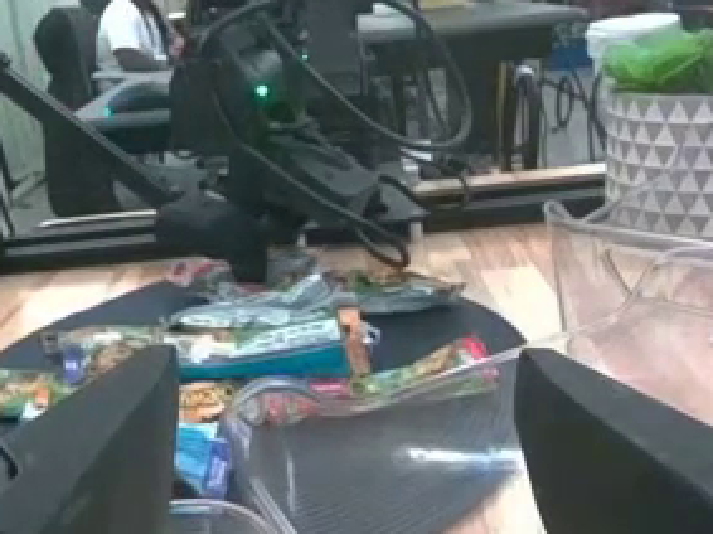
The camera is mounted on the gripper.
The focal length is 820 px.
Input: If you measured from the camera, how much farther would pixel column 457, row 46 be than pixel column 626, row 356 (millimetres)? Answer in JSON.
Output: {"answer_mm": 766}
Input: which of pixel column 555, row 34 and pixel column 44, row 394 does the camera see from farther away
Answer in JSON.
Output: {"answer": "pixel column 555, row 34"}
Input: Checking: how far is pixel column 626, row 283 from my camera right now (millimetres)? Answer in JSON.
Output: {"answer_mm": 482}
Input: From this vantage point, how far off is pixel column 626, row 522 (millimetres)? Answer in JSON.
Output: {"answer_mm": 83}
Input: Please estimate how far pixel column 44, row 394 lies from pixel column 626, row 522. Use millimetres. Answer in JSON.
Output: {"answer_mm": 463}
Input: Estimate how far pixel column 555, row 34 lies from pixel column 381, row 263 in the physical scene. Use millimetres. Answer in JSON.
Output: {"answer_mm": 738}
